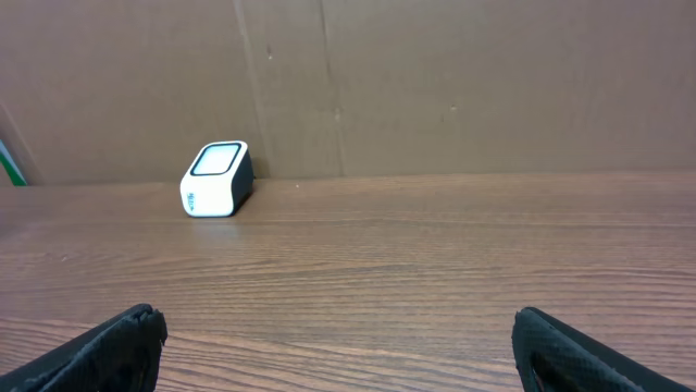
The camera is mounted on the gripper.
i need the depth for the surface at (557, 27)
(Unit: cm) Digits only. 48.6
Between the surface at (305, 308) and the surface at (106, 330), how far is it in cm? Digits only. 29.8
So how far away from us is the surface at (305, 308) in this picture in cm? Digits only. 35.9
Give the depth of the surface at (519, 265) relative to the camera. (Unit: cm) Digits only. 37.9
How far off is the surface at (106, 330) from whoever took this picture in cm? Digits only. 7.5
Of the two, the surface at (298, 237) and the surface at (353, 59), which is closest to the camera? surface at (298, 237)
depth of the surface at (534, 246)
(Unit: cm) Digits only. 40.5
